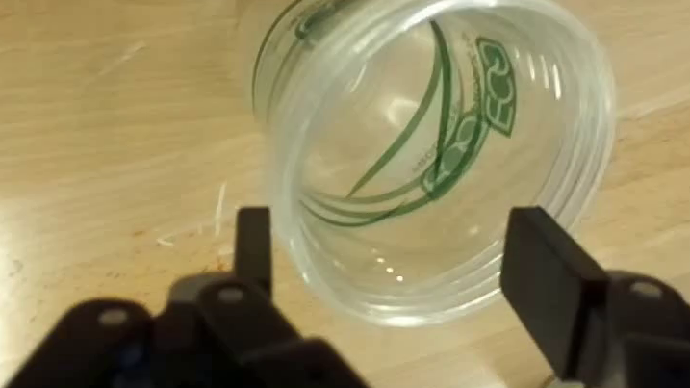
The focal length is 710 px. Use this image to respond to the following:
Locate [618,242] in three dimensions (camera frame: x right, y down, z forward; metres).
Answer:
(0.156, 0.028, 0.423)

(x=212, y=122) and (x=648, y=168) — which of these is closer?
(x=212, y=122)

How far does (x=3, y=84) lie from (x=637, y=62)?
0.288 m

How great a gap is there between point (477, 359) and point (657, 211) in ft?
0.434

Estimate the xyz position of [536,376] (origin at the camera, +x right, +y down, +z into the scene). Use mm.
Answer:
(118, 114, 449)

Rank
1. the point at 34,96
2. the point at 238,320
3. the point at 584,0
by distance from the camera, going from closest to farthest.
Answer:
the point at 238,320, the point at 34,96, the point at 584,0

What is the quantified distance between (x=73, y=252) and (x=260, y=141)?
3.73 inches

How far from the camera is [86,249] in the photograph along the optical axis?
11.72 inches

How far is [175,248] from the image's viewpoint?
0.314 m

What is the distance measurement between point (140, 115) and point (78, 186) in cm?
4.0

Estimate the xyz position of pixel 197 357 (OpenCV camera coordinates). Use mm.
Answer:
(-24, 26, 111)

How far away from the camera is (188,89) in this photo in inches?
10.94

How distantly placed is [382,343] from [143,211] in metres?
0.159

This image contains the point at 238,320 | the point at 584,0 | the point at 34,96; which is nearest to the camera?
the point at 238,320

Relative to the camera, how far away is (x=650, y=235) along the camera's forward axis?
430mm

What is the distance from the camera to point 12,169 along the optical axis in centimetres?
26.9

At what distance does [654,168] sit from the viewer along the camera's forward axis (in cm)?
40.5

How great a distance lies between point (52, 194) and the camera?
0.279m

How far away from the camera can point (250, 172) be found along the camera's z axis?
30.5cm

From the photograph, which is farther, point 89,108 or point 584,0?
point 584,0

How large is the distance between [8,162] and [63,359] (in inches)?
7.64

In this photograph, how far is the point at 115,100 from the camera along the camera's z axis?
0.886 ft

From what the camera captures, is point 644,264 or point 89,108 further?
point 644,264
